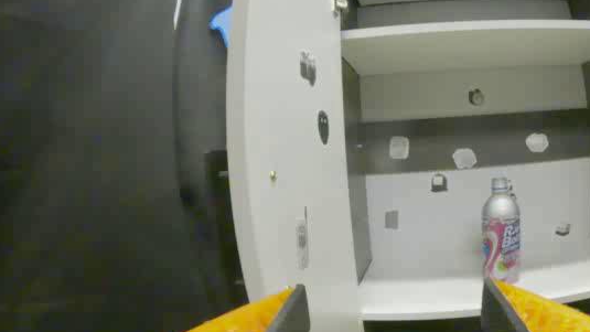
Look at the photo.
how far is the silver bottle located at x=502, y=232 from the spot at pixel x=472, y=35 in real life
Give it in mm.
342mm
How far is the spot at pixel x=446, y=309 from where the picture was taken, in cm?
41.4cm
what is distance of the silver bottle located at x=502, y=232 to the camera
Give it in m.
0.456m
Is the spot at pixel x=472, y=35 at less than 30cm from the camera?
no
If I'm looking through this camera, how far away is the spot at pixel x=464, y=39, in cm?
44.1cm
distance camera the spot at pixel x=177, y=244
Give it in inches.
40.3in
